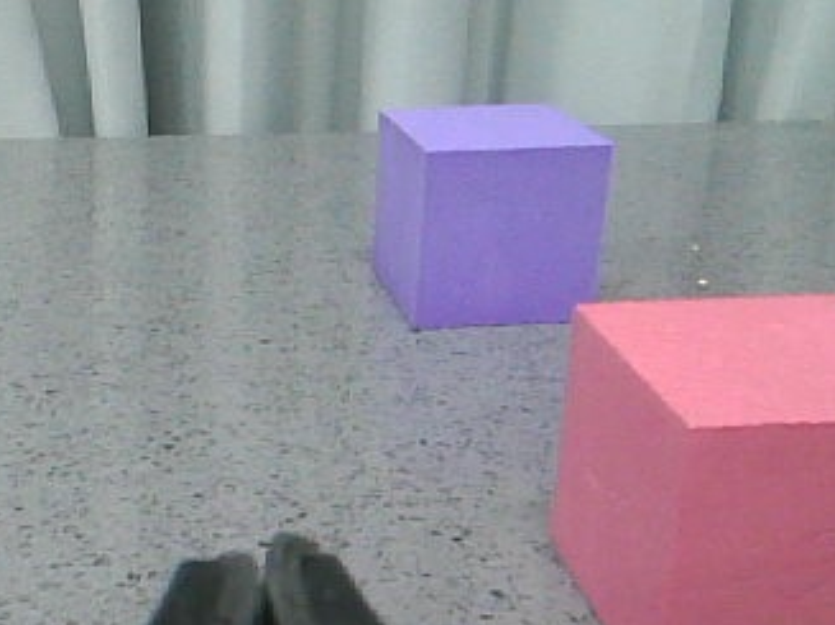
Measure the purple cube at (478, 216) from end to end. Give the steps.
Real size ≈ 7.8 cm
Edges: (376, 216), (601, 216)
Size in the image = 601 - 376 = 225 px
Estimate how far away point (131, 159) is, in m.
0.60
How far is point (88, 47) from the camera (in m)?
0.63
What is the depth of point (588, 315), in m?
0.26
